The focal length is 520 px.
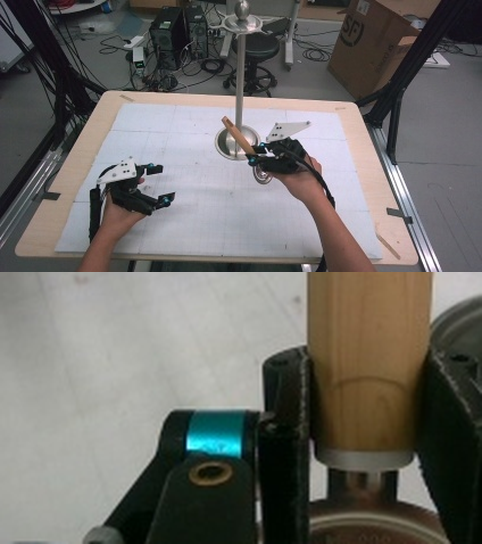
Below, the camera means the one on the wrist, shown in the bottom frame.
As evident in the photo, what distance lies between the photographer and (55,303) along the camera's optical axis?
0.33m

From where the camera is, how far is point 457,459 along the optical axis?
78 mm

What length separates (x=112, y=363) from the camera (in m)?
0.30

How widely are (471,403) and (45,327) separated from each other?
0.29 m

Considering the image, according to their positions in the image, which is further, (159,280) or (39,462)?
(159,280)

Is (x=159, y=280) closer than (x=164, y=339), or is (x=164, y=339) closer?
(x=164, y=339)

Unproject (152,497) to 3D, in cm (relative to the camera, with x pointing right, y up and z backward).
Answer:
(-1.2, -1.2, -7.5)

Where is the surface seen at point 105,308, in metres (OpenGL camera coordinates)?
(-0.081, 0.060, -0.320)

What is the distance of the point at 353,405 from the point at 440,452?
18 millimetres

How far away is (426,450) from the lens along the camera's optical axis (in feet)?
0.31

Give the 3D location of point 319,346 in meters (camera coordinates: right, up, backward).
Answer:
(0.015, 0.011, -0.094)

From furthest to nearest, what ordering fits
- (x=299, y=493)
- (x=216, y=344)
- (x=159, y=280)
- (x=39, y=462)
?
(x=159, y=280) → (x=216, y=344) → (x=39, y=462) → (x=299, y=493)

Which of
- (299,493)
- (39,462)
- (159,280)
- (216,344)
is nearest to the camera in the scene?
(299,493)

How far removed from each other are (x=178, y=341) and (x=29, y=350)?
84mm

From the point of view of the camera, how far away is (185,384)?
284mm

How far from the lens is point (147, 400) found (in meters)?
0.28

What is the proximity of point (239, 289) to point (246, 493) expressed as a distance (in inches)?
10.56

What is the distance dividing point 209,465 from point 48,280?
1.002 feet

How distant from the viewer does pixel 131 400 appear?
0.28m

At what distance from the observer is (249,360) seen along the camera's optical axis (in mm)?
288

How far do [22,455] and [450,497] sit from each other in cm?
23.4

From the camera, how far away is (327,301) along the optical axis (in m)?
0.09

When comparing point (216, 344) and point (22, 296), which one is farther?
point (22, 296)
